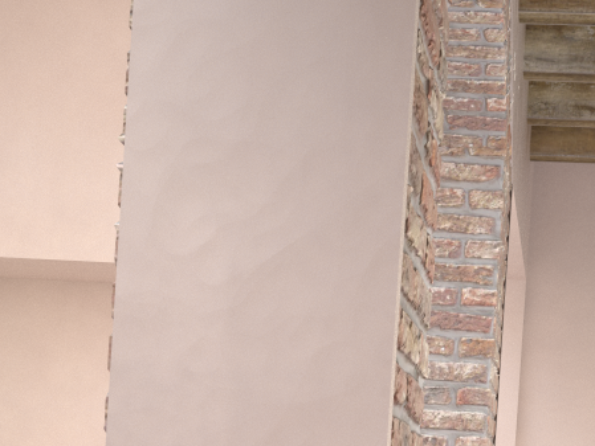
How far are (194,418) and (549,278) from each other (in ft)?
15.4

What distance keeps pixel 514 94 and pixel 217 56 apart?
8.34 feet

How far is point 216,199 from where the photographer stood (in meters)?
1.69

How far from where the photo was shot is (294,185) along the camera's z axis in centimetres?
167

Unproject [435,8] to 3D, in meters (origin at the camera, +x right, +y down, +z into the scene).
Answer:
(0.22, -0.32, 1.98)

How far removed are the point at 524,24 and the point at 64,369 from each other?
3.86 meters

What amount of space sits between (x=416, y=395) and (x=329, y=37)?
55 cm

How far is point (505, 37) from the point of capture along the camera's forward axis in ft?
11.8

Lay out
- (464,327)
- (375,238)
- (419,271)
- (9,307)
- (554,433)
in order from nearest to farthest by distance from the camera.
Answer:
(375,238) → (419,271) → (464,327) → (554,433) → (9,307)

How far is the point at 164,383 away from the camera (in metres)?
1.65

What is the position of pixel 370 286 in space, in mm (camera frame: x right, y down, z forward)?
(96, 83, 1622)

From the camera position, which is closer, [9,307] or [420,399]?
[420,399]

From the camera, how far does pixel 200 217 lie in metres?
1.69

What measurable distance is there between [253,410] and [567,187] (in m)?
4.80

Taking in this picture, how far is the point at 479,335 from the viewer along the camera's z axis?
12.4 ft

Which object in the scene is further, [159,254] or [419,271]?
[419,271]

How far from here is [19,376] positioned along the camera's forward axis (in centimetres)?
731

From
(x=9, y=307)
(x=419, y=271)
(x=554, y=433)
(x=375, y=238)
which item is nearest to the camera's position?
(x=375, y=238)

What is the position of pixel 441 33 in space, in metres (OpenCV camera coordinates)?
(0.24, -0.30, 2.06)

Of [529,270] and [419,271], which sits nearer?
[419,271]

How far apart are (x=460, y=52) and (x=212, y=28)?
6.44 feet

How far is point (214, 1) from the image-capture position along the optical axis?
1753 mm

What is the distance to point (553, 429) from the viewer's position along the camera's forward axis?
233 inches
